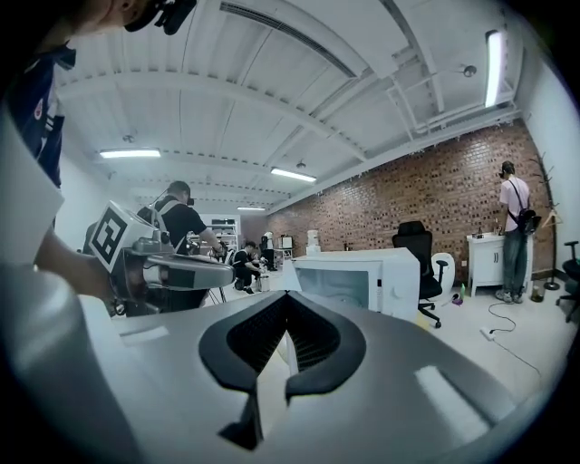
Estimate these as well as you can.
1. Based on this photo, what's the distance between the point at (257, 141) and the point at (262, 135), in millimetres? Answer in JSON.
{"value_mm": 203}
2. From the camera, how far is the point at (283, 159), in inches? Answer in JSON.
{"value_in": 120.2}
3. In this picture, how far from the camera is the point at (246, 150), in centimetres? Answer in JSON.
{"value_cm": 259.3}
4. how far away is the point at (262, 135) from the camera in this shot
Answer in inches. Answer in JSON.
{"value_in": 86.8}
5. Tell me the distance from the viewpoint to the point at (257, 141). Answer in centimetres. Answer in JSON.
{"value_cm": 236.9}
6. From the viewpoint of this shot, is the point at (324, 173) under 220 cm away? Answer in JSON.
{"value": false}
